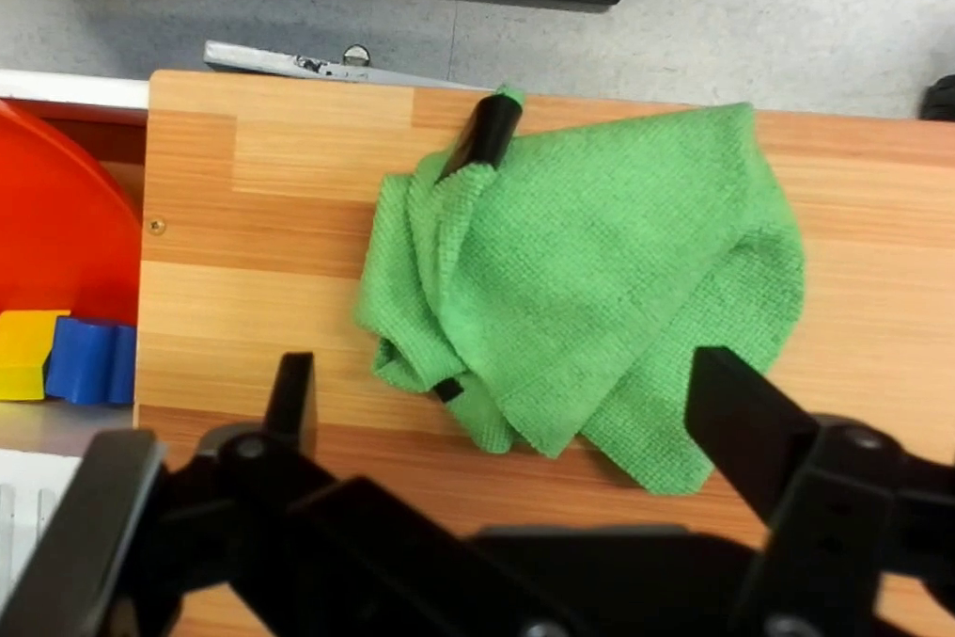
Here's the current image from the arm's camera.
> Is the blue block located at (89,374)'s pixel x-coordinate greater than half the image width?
no
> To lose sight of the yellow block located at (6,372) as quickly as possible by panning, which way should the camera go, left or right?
right
